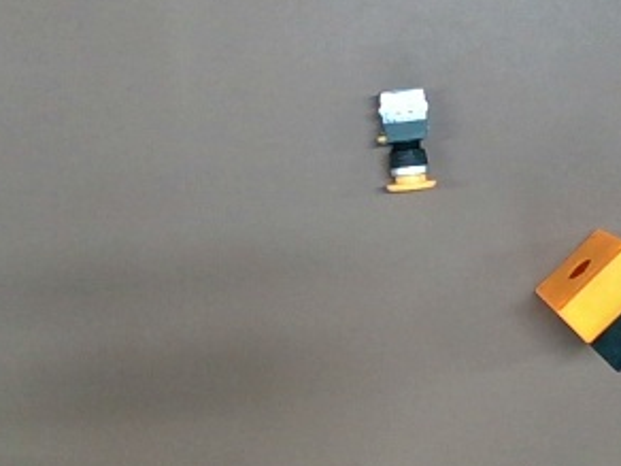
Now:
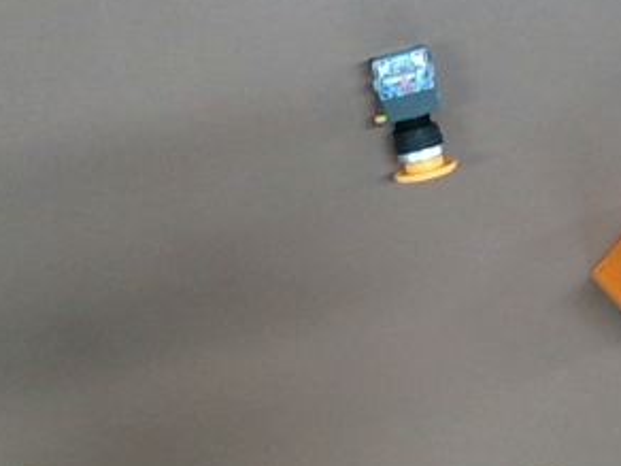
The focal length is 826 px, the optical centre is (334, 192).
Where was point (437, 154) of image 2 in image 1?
[421, 171]
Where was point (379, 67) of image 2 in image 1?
[385, 98]
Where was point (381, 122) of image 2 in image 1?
[382, 142]
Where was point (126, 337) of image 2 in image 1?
[153, 291]
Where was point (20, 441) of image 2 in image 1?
[50, 368]
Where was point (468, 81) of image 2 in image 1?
[453, 121]
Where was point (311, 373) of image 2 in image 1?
[298, 343]
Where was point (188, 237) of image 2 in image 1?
[217, 215]
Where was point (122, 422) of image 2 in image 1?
[137, 363]
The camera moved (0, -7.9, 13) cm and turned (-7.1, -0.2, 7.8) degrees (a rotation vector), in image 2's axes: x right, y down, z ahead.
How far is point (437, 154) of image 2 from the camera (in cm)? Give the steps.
Match in image 1: (421, 171)
Lens distortion: small
Without the rotation = (421, 171) rotated by (7.1, 0.2, -7.8) degrees = (414, 56)
Shift in y = 56 - 154 = -98 px
Pixels from centre = 56 - 192 = -136 px
Depth = (focal length · move down - pixels from centre · move ahead) / shift = (826 · (-7.9) - (-136) · 13) / (-98) = (-6525.4 - (-1768)) / (-98) = -4757.4 / (-98) = 48.5 cm
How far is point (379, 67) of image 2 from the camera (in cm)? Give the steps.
Match in image 1: (385, 98)
Lens distortion: small
Without the rotation = (385, 98) rotated by (7.1, 0.2, -7.8) degrees = (368, -14)
Shift in y = -14 - 67 = -81 px
Pixels from centre = -14 - 192 = -206 px
Depth = (focal length · move down - pixels from centre · move ahead) / shift = (826 · (-7.9) - (-206) · 13) / (-81) = (-6525.4 - (-2678)) / (-81) = -3847.4 / (-81) = 47.5 cm
